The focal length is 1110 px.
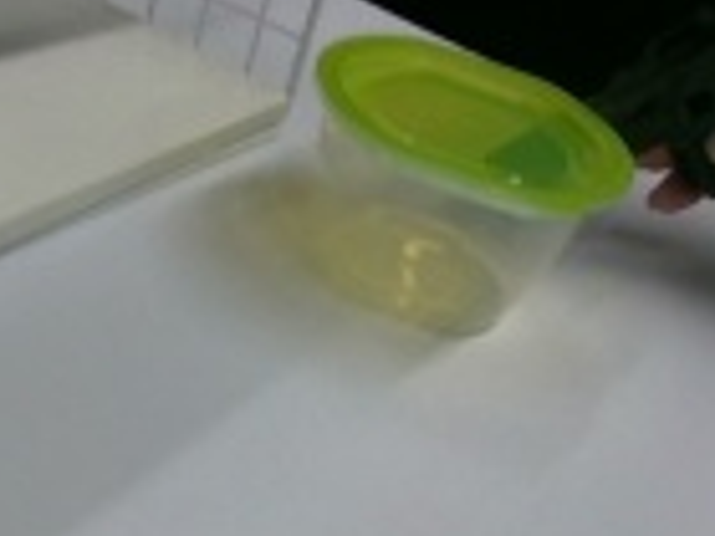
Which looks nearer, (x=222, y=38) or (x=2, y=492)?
(x=2, y=492)

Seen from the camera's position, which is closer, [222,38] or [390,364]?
[390,364]

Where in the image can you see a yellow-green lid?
(462,135)

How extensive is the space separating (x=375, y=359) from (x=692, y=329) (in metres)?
0.145

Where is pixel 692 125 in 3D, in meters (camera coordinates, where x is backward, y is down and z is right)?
(-0.400, -0.047, 0.111)

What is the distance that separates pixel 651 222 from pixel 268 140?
0.171 meters

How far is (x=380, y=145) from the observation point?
1.144ft

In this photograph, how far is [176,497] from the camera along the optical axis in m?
0.262

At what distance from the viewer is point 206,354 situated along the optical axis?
0.314m

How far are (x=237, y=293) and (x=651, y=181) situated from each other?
254mm

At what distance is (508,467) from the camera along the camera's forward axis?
318 mm

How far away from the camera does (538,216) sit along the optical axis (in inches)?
13.88

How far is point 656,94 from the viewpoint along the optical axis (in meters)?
0.406

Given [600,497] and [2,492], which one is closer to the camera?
[2,492]

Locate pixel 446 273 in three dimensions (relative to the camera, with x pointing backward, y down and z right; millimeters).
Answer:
(-362, 2, 27)

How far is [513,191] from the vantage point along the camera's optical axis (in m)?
0.348

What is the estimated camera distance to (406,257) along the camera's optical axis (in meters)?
0.361

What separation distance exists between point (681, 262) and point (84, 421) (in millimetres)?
285
